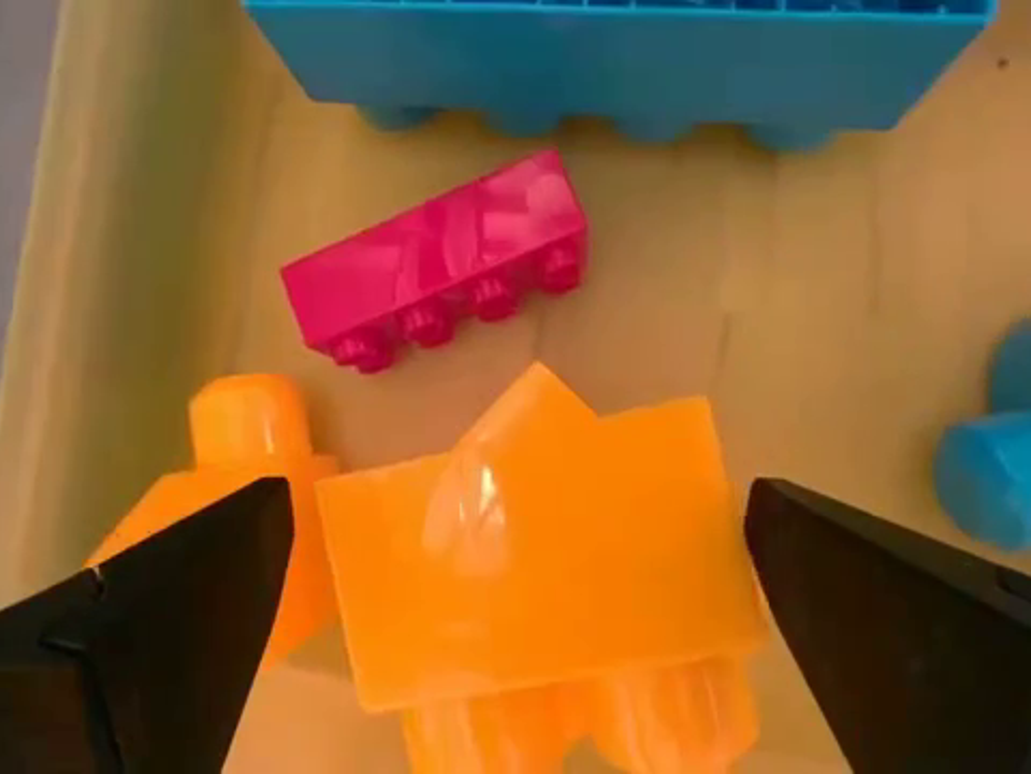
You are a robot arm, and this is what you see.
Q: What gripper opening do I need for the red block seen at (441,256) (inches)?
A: 1.1
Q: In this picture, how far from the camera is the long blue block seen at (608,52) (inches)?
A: 5.0
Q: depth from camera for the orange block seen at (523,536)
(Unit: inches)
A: 4.1
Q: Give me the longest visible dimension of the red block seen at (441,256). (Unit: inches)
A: 2.5
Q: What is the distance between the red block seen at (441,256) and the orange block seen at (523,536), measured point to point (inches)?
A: 2.5
